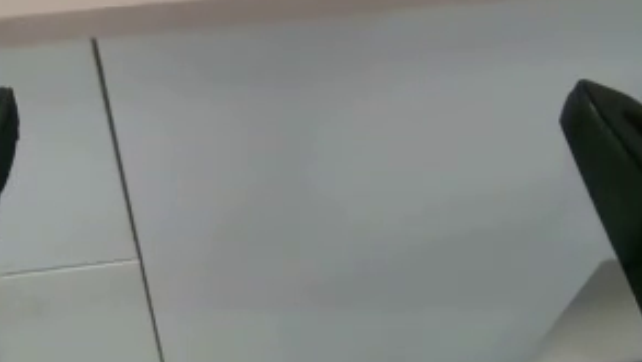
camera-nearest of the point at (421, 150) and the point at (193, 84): The point at (193, 84)
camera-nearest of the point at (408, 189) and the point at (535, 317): The point at (408, 189)
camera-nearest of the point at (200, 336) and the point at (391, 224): The point at (391, 224)
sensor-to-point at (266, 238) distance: 20 in
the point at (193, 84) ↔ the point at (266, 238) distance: 7 in
